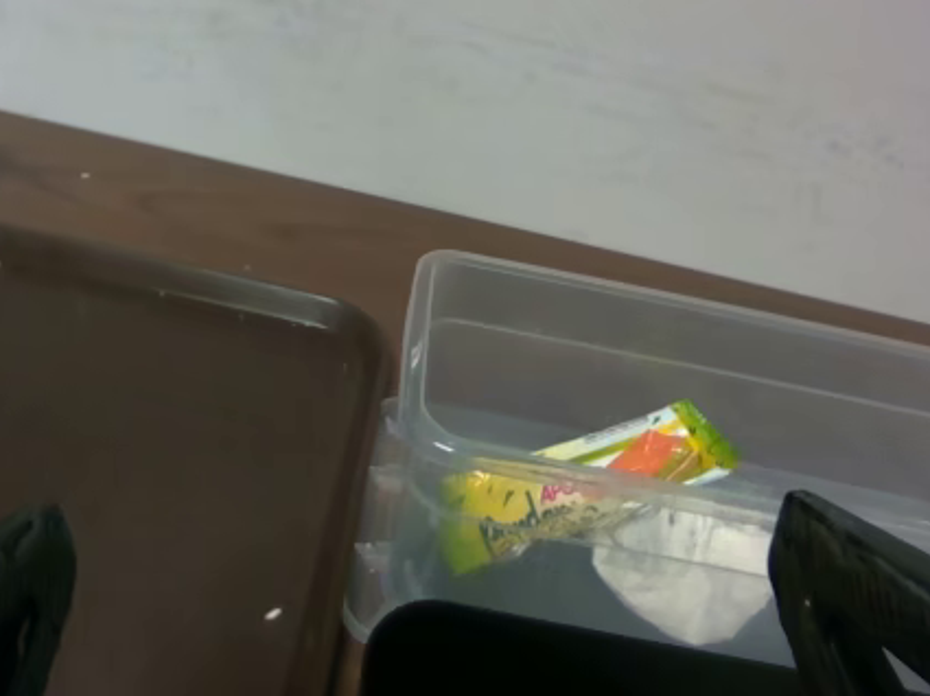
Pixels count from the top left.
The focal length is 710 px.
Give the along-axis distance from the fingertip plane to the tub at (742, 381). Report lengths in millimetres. Approximately 226 millimetres.
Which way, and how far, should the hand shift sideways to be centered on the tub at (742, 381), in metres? Right 0.162 metres.
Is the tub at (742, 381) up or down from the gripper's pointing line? Down.
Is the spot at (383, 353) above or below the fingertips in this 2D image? Above.
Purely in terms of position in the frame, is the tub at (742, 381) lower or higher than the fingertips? Higher.
